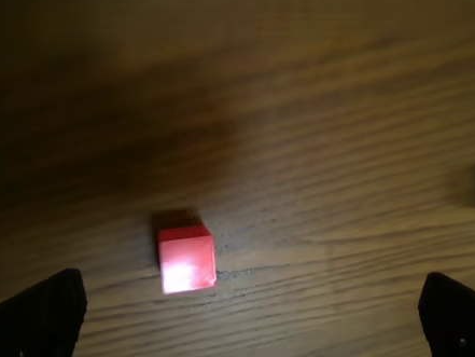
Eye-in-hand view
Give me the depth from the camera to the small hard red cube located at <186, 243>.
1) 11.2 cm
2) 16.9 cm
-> 2)
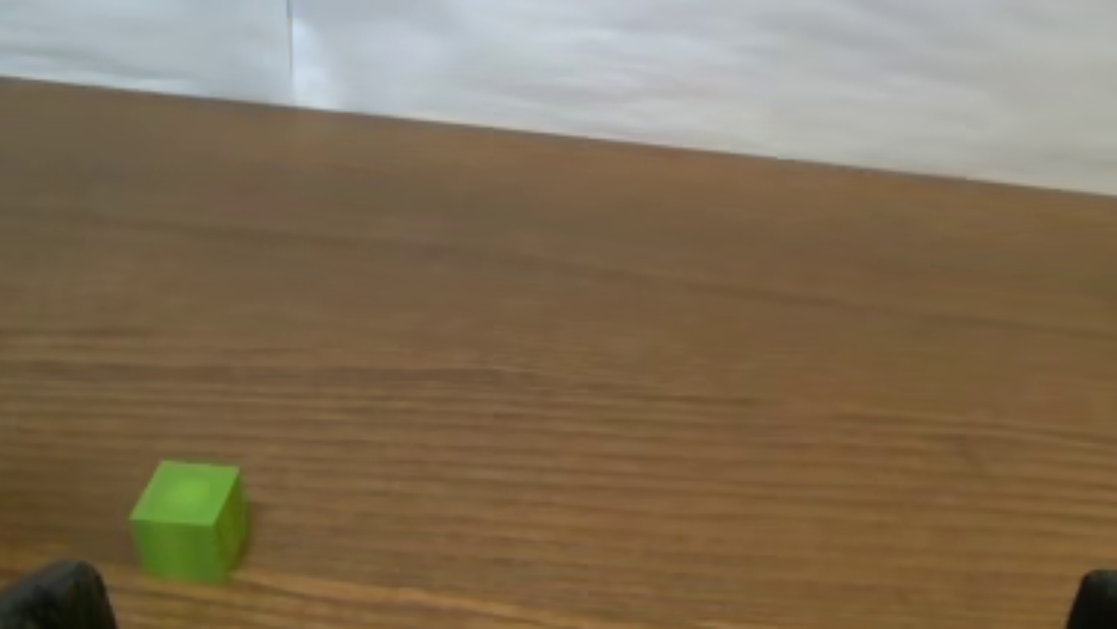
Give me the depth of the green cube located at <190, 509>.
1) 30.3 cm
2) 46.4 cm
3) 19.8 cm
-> 1)
